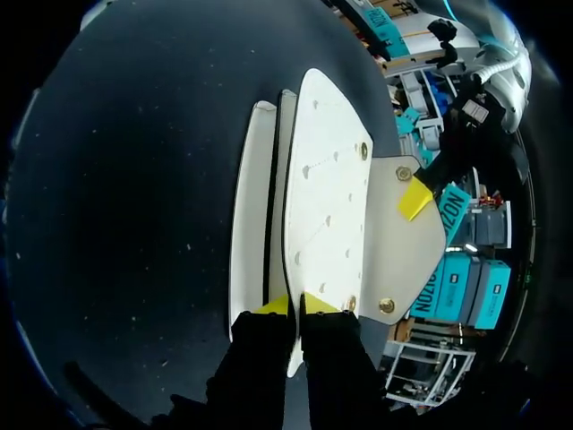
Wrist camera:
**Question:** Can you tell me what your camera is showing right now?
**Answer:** I see a fisheye view of pale flat panels with small marks and metal fasteners on a dark surface, with my gripper at the bottom edge and a cluttered area with teal boxes in the background.

**Question:** In terms of distance from the camera, by what margin does the spot at (x=373, y=125) exceed the spot at (x=171, y=363)? I need it in m. Tell me briefly.
**Answer:** Around 0.246 meters, I think.

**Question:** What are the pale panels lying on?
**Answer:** They are on a dark, smooth surface.

**Question:** What depth does the camera see the spot at (x=400, y=283) at? I need it in m. Answer in a sentence.
**Answer:** The camera is 0.162 meters from the spot at (x=400, y=283).

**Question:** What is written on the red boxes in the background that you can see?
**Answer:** The boxes are teal, not red; they read "OZON".

**Question:** The spot at (x=344, y=123) or the spot at (x=395, y=108), farther from camera? Answer in a sentence.
**Answer:** The spot at (x=395, y=108) is further.

**Question:** distance camera the dotted top panel at (x=326, y=193)
I need it in m. Tell me briefly.
**Answer:** Close to 0.124 meters.

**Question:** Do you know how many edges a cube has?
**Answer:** A cube has twelve edges.

